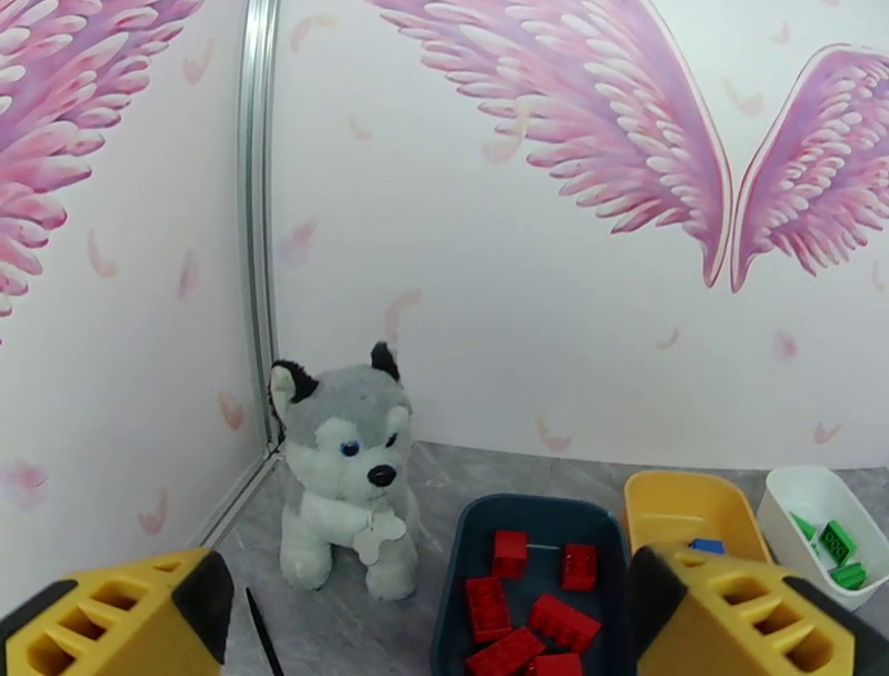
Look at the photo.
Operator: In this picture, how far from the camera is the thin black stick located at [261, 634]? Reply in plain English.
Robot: Maybe 33.4 cm.
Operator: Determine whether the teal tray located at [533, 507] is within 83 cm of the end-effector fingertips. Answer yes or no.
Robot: yes
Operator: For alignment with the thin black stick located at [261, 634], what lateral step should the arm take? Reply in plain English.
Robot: 15.3 cm to the left.
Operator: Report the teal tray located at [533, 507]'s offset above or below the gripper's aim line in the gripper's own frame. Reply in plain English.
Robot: Shift 26.6 cm down.
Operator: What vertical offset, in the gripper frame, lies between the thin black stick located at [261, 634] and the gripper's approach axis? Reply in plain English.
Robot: Just 29.5 cm down.
